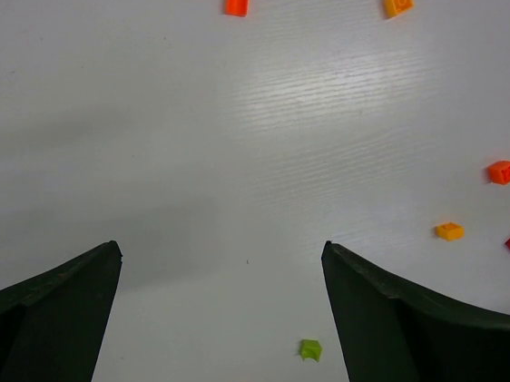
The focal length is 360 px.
Q1. Which way across the photo must the green lego @ x=311, y=348 be dragged so that it reaches the orange lego @ x=503, y=171? Answer right or left.
A1. right

Q2. In the wrist camera image, does the small yellow-orange lego @ x=451, y=232 need to be moved right or left to be at the green lego @ x=311, y=348?
A2. left

Q3. Relative to the photo, should the green lego @ x=311, y=348 be pushed down or up so it arrives at the small yellow-orange lego @ x=451, y=232?
A3. up

